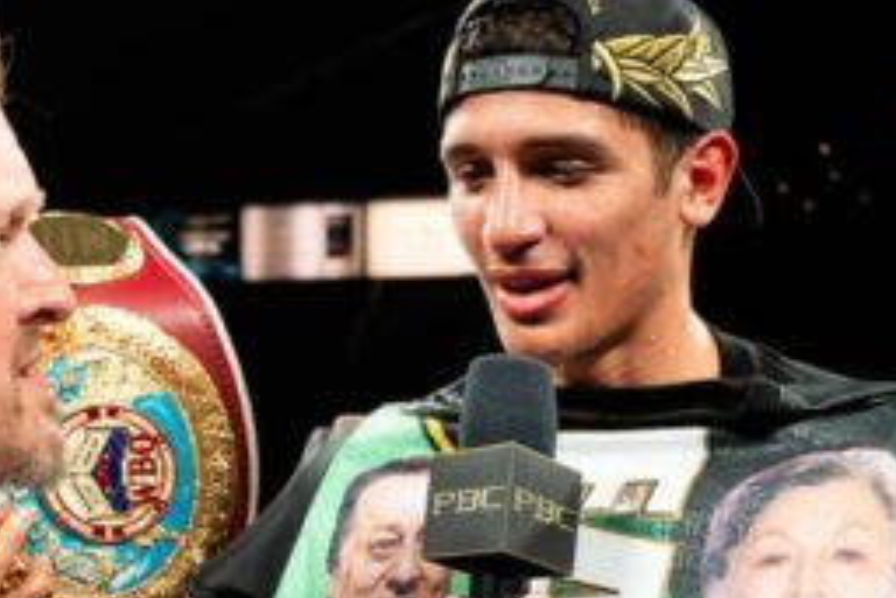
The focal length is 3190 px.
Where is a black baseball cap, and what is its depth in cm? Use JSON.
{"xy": [596, 43], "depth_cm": 218.6}
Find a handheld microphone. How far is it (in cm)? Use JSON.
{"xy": [502, 491], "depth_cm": 193.2}
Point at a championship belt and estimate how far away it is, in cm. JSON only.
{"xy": [131, 491], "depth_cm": 239.7}
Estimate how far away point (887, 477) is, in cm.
211.7
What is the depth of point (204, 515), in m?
2.426
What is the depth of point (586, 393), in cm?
222.1
